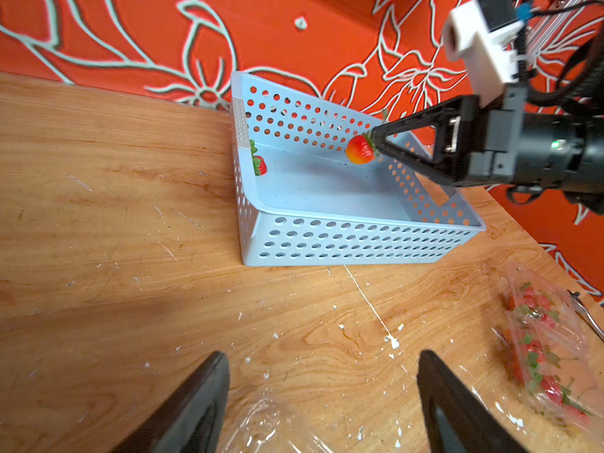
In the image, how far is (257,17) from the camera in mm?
348

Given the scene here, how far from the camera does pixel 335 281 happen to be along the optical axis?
0.268m

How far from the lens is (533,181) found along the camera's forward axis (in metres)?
0.186

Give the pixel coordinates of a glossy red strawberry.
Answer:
[359, 150]

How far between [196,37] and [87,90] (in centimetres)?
14.1

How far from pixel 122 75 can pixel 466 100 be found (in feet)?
1.319

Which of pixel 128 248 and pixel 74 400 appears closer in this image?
pixel 74 400

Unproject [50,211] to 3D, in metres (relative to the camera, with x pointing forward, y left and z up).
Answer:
(0.213, 0.192, 0.011)

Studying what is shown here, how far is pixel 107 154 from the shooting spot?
0.869 feet

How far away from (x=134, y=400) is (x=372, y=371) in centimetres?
17.2

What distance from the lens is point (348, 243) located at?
0.806 feet

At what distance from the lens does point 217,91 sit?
39.8 cm

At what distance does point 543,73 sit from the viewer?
542 mm

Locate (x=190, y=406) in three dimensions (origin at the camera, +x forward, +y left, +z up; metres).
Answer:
(0.075, 0.030, -0.046)

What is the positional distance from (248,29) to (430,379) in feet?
1.398

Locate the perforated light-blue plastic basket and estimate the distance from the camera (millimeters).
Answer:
[349, 239], 241 millimeters

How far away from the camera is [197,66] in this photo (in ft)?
1.199

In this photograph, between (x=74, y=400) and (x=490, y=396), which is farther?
(x=490, y=396)

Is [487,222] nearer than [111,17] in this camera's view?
No
